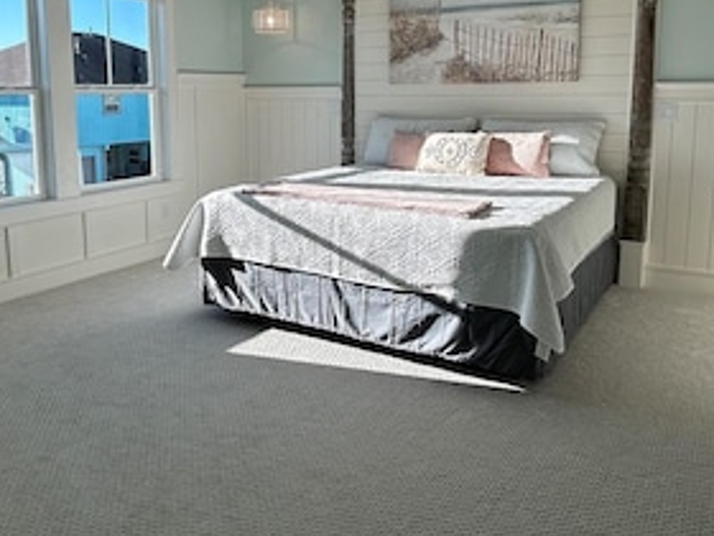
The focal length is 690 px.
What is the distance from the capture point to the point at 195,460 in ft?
7.90

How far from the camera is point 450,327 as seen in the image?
123 inches

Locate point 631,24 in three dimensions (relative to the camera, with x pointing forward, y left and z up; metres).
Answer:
(4.22, -1.68, 1.53)

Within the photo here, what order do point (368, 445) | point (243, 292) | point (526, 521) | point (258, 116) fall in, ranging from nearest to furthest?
point (526, 521) → point (368, 445) → point (243, 292) → point (258, 116)

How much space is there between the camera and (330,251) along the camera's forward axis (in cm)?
333

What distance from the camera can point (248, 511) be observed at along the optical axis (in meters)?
2.16

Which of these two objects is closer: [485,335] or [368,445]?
[368,445]

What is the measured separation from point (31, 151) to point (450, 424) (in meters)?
3.13

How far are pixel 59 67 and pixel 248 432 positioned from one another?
2.78 meters

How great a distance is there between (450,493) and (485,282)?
973 millimetres

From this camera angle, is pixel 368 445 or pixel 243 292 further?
pixel 243 292

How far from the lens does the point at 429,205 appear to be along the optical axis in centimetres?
330

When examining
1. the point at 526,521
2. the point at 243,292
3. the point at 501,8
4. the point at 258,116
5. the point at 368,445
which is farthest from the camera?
the point at 258,116

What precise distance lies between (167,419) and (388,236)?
4.00ft

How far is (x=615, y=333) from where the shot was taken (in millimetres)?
3653

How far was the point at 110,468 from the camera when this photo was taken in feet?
7.75

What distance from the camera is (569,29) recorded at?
4.39 m

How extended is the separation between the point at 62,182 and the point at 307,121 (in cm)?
200

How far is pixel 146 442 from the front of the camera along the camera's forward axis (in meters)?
2.52

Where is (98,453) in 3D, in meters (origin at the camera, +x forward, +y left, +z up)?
(2.45, 0.91, -0.63)

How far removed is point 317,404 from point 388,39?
3139 mm

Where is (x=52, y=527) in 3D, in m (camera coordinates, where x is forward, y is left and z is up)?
(2.07, 0.89, -0.74)

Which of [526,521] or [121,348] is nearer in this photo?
[526,521]
